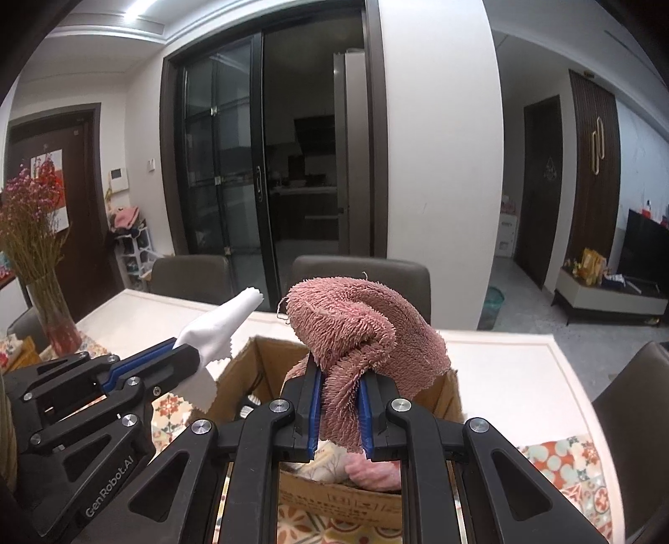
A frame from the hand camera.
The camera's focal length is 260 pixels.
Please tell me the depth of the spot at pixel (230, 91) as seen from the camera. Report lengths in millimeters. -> approximately 1183 mm
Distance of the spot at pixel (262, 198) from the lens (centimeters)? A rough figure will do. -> approximately 146 cm
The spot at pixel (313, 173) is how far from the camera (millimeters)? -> approximately 3391 mm
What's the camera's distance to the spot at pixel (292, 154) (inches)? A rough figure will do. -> approximately 129 in
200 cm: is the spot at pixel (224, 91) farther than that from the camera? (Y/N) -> N
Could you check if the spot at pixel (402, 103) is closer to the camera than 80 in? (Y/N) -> Y
